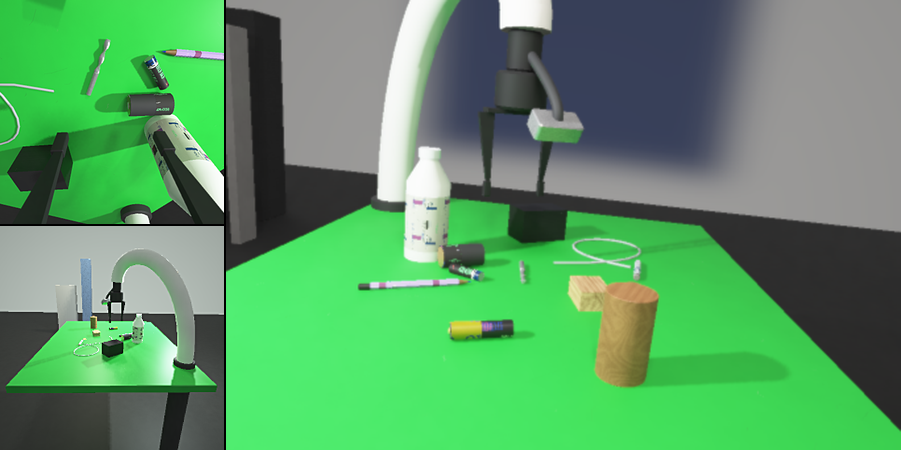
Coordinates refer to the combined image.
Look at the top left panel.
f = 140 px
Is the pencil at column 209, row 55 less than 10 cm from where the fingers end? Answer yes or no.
no
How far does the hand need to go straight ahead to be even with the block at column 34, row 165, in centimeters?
7 cm
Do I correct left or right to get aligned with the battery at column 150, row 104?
right
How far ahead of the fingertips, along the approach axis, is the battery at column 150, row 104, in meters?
0.08 m
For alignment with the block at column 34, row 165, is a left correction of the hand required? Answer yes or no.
yes
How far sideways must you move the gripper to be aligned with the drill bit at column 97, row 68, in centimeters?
left 1 cm
